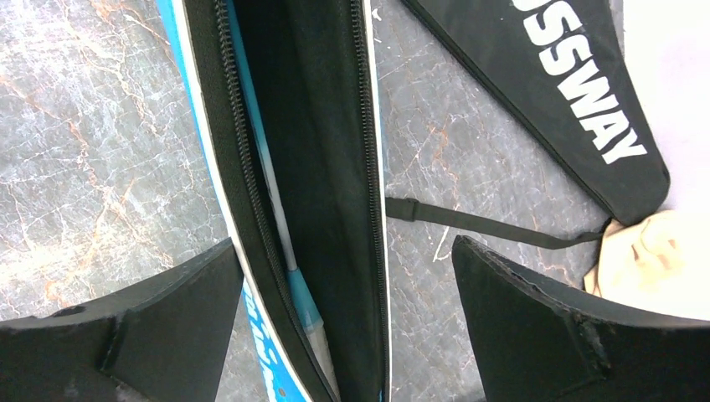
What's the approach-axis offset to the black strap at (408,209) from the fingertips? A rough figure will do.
15 cm ahead.

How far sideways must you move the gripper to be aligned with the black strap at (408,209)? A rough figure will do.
Looks like 6 cm right.

